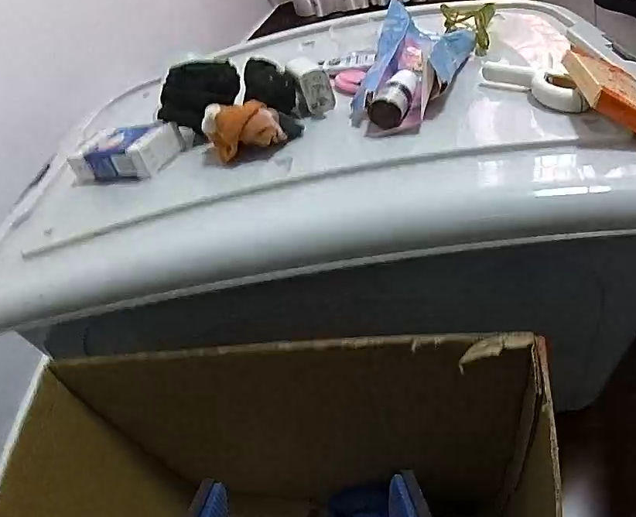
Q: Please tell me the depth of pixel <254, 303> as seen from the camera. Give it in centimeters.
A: 30.8
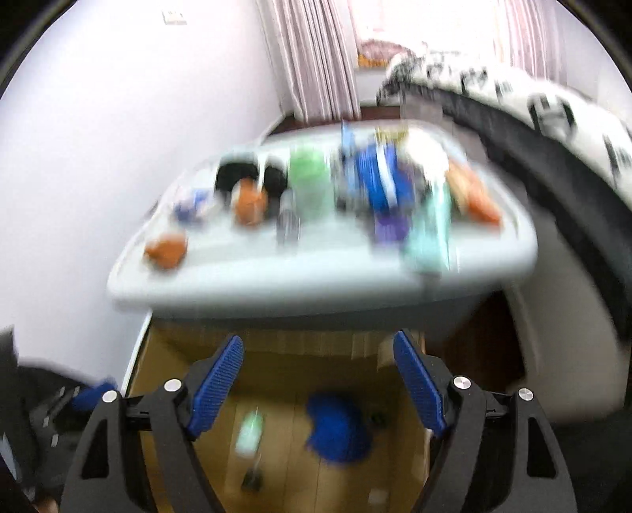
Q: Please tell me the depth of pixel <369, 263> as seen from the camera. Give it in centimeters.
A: 22.2
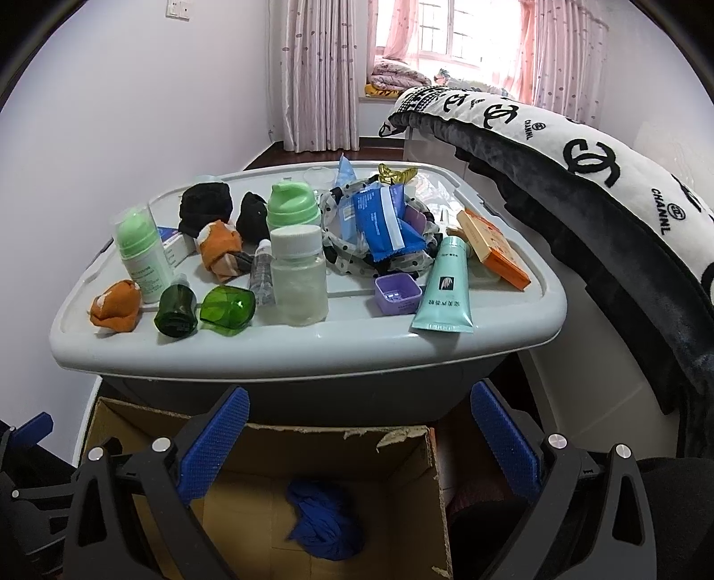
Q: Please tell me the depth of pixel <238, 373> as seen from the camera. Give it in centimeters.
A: 18.6
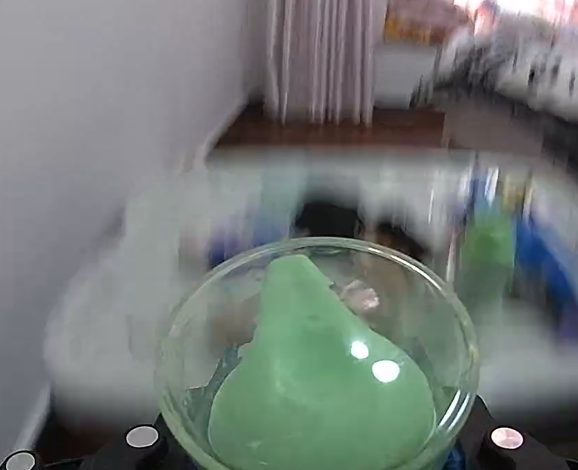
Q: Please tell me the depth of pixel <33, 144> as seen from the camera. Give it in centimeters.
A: 54.7
